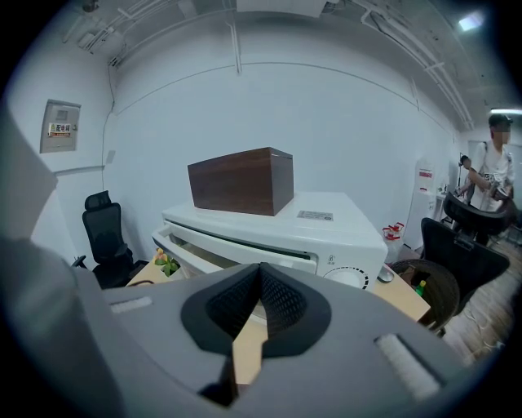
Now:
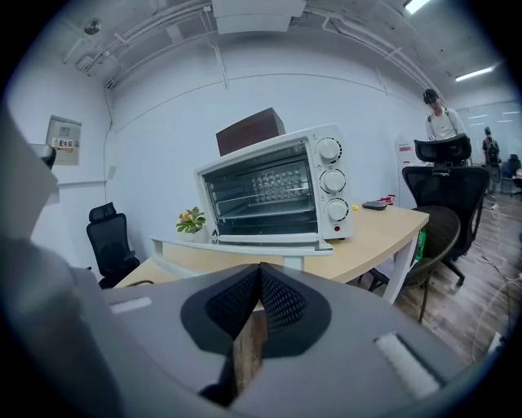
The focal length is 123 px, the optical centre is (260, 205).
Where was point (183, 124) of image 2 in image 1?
[184, 111]
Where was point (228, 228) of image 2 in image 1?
hidden
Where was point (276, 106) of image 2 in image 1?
[292, 102]
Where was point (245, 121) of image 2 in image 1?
[222, 159]
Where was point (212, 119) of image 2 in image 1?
[216, 108]
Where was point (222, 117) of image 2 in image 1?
[227, 108]
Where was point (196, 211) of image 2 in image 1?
hidden
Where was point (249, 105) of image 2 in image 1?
[261, 97]
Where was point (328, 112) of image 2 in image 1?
[352, 118]
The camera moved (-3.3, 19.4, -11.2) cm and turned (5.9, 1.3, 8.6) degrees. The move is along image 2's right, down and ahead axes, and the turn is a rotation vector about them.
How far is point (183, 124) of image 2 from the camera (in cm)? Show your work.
In image 1: (184, 111)
Lens distortion: too large to triangulate
Depth ≈ 104.1 cm
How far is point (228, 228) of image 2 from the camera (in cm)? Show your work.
In image 1: hidden, so can't triangulate
Depth ≈ 42.6 cm
